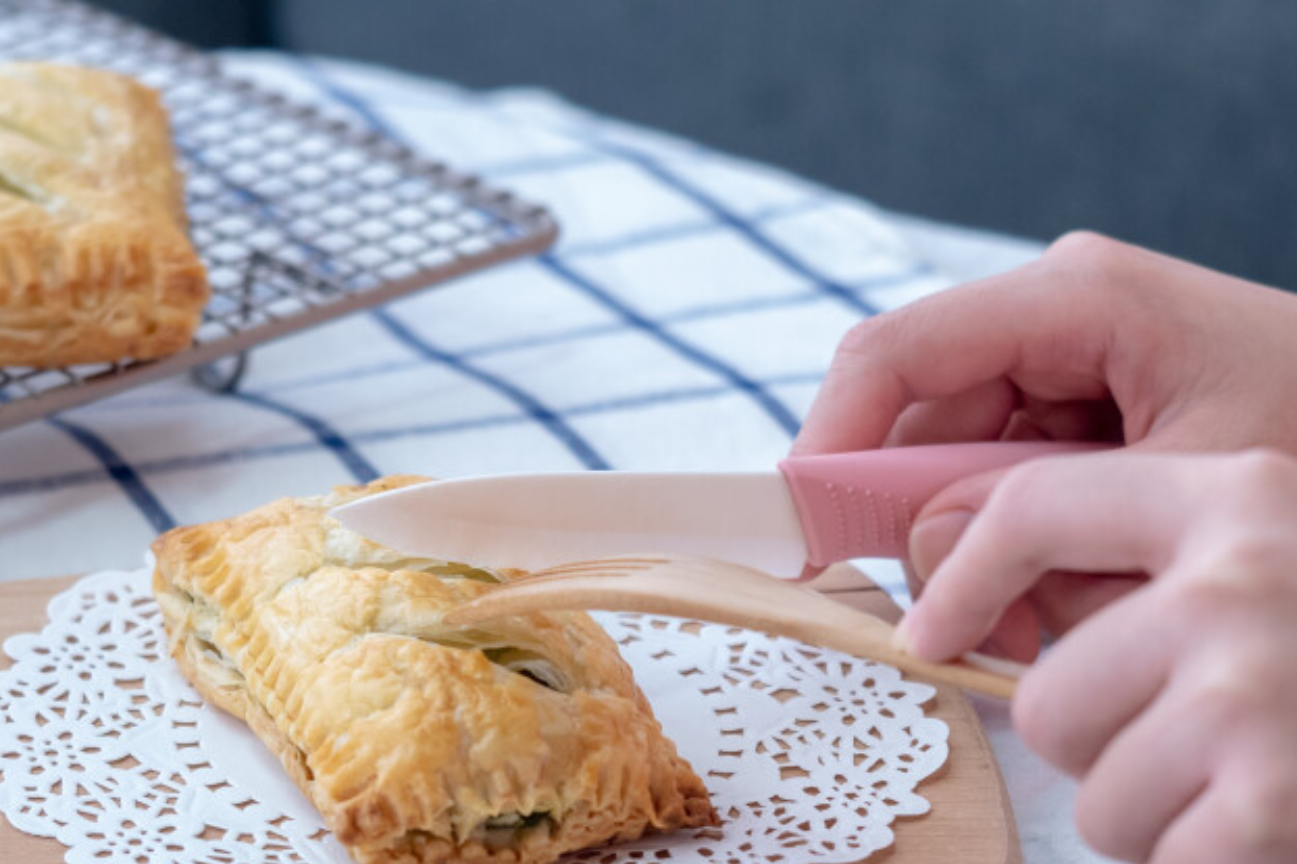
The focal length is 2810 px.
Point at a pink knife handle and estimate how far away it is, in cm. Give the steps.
Position in the image: (887, 492)
Edges: (800, 521), (1104, 446)
Apparent size = sqrt((1104 - 800)**2 + (521 - 446)**2) = 313 px
Physical size ~ 5.3 cm
Depth = focal length * physical size / apparent size = 2810 * 5.3 / 313 = 47.6 cm
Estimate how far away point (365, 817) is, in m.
0.446
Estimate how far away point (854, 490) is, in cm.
47.2
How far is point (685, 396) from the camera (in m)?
0.656
